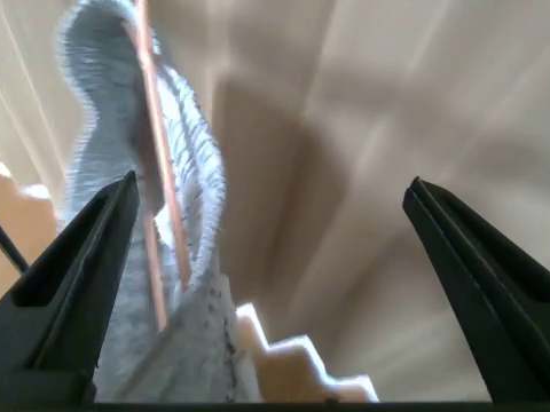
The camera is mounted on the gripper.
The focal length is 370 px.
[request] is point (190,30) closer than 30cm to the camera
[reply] No.
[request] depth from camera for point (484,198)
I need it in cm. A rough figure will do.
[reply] Looks like 49cm.
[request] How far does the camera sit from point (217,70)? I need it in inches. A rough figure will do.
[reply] Looks like 19in.
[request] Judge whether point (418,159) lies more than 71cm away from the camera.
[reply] No.
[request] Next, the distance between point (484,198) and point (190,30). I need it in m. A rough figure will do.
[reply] Straight line: 0.43m.
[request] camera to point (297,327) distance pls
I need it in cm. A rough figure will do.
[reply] It's roughly 105cm from the lens.
